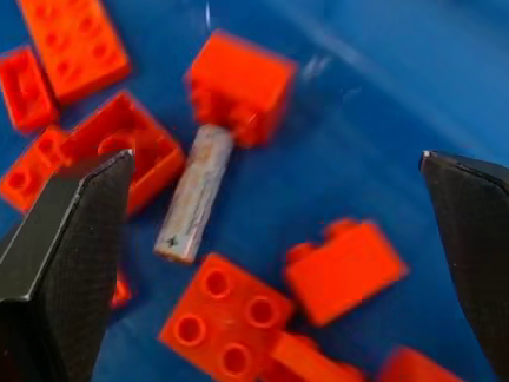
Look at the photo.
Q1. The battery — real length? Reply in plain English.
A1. It's 49mm long.

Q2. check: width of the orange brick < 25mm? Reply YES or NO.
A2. NO

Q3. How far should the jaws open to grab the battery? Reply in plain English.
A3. 13mm

